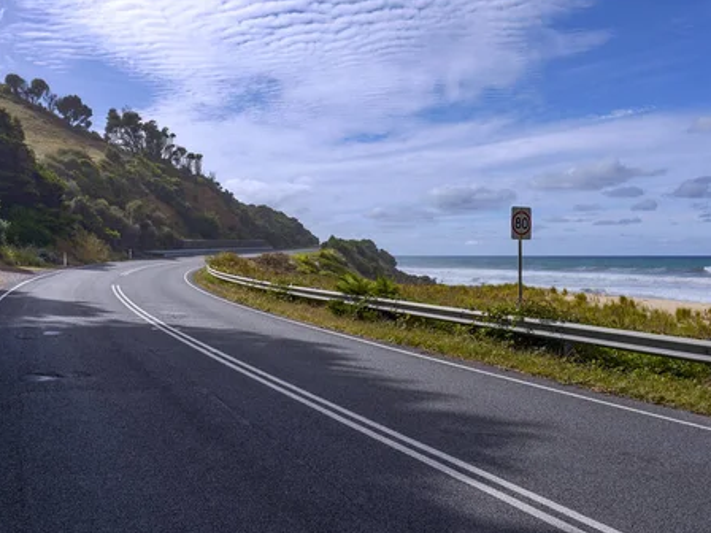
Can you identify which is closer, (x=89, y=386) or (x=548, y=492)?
(x=548, y=492)

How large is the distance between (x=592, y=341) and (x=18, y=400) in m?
8.09

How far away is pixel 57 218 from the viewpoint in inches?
1960

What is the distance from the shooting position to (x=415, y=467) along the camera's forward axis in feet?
18.4

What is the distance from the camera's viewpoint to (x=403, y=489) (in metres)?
5.09

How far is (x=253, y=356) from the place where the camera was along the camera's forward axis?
1127 cm

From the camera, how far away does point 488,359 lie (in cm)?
1143

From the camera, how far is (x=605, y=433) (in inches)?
271

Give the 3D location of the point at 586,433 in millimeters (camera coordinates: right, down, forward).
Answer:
(2242, 1628, 6847)

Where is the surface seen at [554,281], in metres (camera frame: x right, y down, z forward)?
(15.93, 1.19, 55.87)

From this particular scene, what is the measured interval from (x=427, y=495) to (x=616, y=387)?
5.12 meters

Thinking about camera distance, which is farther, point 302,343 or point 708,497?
point 302,343

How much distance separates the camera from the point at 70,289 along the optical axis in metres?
24.7

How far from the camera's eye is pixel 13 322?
1435 cm

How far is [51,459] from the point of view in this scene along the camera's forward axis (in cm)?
555

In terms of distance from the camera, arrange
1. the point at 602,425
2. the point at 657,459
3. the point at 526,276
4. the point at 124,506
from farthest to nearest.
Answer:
1. the point at 526,276
2. the point at 602,425
3. the point at 657,459
4. the point at 124,506

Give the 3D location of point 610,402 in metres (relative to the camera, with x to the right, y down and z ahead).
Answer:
(3.07, 1.64, 8.50)

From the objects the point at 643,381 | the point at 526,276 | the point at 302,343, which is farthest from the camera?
the point at 526,276

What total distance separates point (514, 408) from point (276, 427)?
2.78 m

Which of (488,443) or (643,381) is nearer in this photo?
(488,443)

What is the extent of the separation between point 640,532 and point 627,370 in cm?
653

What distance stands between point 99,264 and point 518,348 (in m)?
40.5

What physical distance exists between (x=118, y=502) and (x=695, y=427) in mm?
5763
